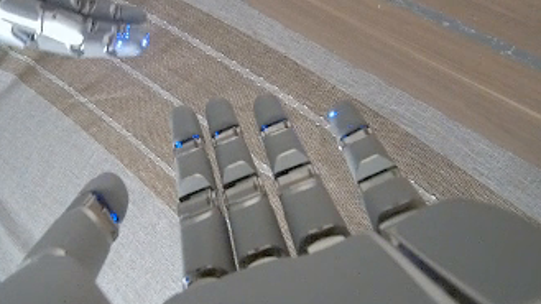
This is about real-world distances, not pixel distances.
- distance from the point at [152, 171] to the point at [61, 69]? A rough figure will do.
- 357 millimetres
- Straight-line distance, the point at [351, 188] to the point at [147, 175]? A rough figure will do.
- 371 millimetres
- I'd like to know the distance between the point at [158, 68] and the point at [536, 32]. A rough figure will do.
- 587 millimetres
- The point at [152, 171] — depth? A rough figure will do.
- 678 millimetres
- Quick one: depth of the point at [158, 68]? A rough figure will do.
- 701 millimetres
- The point at [119, 119] farther than the point at [536, 32] by? A rough figure will do.
- 458 millimetres
- the point at [351, 188] or the point at [61, 69] nearer to camera
- the point at [351, 188]
- What's the camera depth reading for the point at [147, 175]? A rough figure will do.
- 682 millimetres
